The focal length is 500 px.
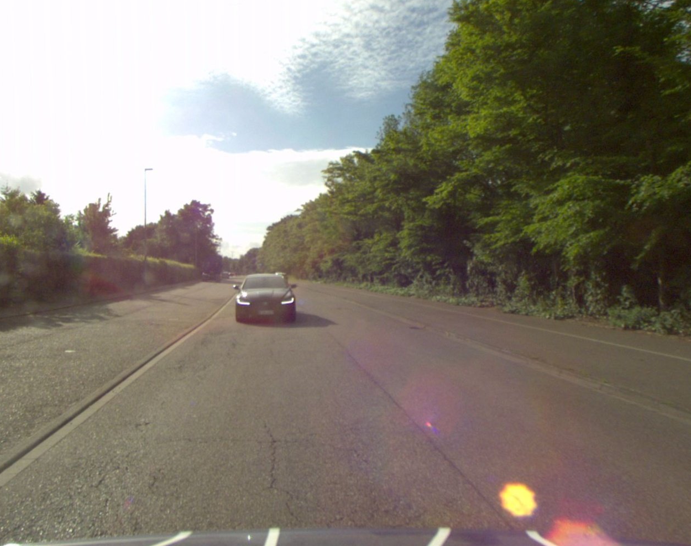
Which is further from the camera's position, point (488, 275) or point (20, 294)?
point (488, 275)

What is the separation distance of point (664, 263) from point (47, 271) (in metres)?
20.9

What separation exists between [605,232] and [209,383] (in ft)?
33.6

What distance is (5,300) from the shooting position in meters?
15.5

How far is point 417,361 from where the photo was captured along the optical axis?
863cm

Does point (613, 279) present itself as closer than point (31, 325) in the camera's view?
No

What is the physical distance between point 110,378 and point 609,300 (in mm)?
13923

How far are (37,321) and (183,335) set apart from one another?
16.2ft

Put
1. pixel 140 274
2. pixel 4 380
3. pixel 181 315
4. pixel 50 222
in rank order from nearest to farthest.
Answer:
pixel 4 380 < pixel 181 315 < pixel 50 222 < pixel 140 274

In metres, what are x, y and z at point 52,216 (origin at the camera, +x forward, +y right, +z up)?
(20.51, -12.98, 2.49)

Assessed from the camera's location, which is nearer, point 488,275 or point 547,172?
point 547,172

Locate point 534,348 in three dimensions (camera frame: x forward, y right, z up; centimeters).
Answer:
(1022, 347, -144)

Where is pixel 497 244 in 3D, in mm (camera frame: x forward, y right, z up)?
(23246, 6384, 1221)

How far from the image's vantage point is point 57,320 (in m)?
14.0

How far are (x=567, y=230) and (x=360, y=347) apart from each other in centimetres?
715

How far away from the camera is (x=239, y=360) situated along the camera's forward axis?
913 centimetres

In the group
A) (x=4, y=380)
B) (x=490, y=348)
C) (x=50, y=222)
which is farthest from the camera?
(x=50, y=222)

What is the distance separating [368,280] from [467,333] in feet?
98.3

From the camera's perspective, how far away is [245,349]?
10427 millimetres

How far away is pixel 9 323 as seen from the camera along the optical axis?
42.0 feet

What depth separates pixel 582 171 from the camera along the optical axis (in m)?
13.4

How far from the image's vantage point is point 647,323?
13.4 metres

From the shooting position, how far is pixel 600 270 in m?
15.8
